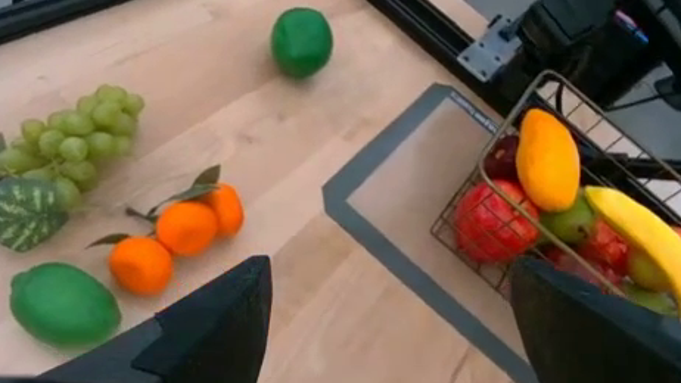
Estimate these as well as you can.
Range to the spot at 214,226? About 36.1 cm.
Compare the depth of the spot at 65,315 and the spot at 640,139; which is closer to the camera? The spot at 65,315.
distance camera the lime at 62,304 About 29.0 cm.
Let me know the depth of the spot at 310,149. About 48.9 cm.
